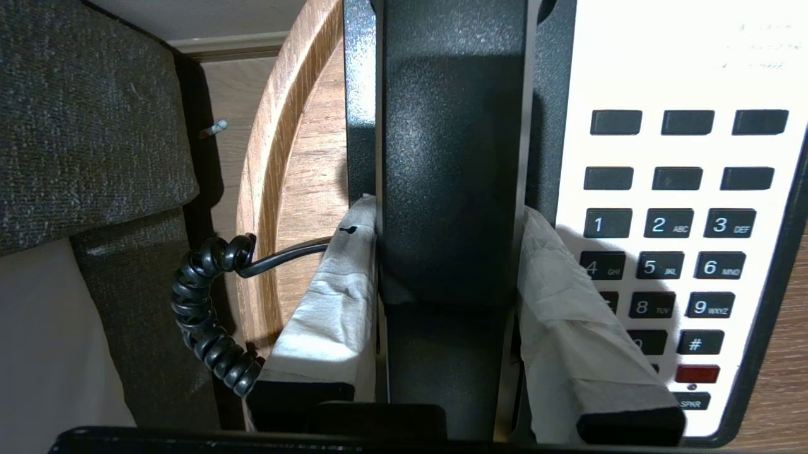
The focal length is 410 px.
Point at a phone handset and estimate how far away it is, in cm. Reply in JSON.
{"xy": [454, 190], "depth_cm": 11.5}
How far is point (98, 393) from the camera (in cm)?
45.5
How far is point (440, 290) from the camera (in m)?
0.12
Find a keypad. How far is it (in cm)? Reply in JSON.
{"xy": [681, 232], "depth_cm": 14.1}
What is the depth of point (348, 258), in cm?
11.5
